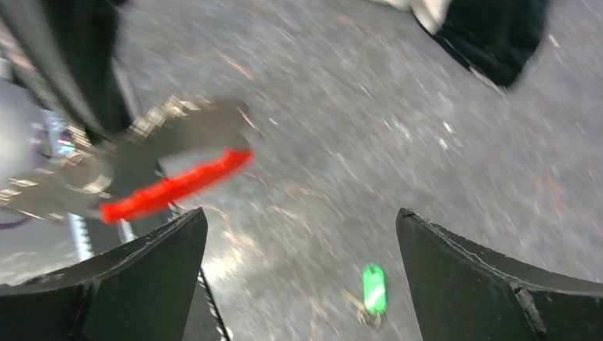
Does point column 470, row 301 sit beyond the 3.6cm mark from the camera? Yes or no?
Yes.

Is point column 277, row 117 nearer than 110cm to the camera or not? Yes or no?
Yes.

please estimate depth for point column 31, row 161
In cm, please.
Roughly 47.8cm.

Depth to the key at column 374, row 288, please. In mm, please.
Roughly 359mm.

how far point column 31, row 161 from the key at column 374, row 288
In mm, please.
Roughly 495mm.

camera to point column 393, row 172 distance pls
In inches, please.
Roughly 16.3in.

